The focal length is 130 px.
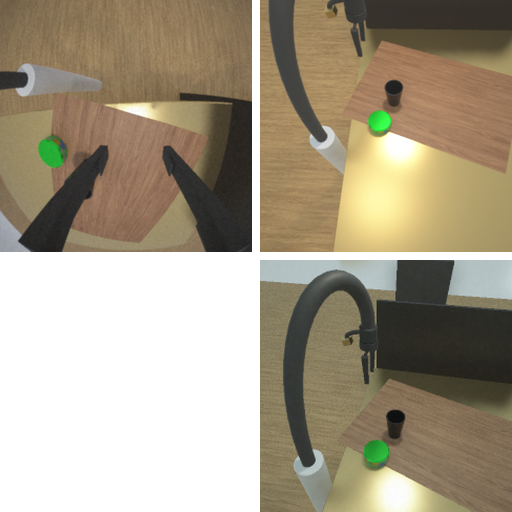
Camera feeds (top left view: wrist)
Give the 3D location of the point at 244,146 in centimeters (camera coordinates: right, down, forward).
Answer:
(41.0, 7.3, 30.5)

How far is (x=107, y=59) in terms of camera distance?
933 mm

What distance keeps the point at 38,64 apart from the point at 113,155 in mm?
1254

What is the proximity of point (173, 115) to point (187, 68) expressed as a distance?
34.45 inches

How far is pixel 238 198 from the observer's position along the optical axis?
290mm

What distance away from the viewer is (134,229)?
41.2 centimetres

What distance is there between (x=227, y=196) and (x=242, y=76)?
123.3 cm

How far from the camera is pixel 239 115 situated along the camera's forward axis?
0.329 metres

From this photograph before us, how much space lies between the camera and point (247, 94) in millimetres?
903

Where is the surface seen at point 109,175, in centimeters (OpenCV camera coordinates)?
(-4.8, 13.6, 33.4)

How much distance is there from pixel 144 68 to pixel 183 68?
0.328 m

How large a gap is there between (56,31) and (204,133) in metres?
1.397

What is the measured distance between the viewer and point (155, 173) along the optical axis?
32.4 cm

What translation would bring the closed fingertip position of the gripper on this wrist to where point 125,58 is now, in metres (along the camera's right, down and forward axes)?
(-0.021, -0.565, 0.783)

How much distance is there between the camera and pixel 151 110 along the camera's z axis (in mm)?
280

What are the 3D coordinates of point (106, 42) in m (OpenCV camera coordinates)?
(-0.177, -0.687, 0.892)

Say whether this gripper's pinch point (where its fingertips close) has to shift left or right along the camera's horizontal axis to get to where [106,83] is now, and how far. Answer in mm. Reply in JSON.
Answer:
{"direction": "left", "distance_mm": 170}

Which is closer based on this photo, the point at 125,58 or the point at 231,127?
the point at 231,127

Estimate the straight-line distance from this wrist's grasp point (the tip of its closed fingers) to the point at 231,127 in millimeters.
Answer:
470

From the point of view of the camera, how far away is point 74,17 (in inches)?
32.37

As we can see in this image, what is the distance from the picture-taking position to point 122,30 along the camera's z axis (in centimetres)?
85.6

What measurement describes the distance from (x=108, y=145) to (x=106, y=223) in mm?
359
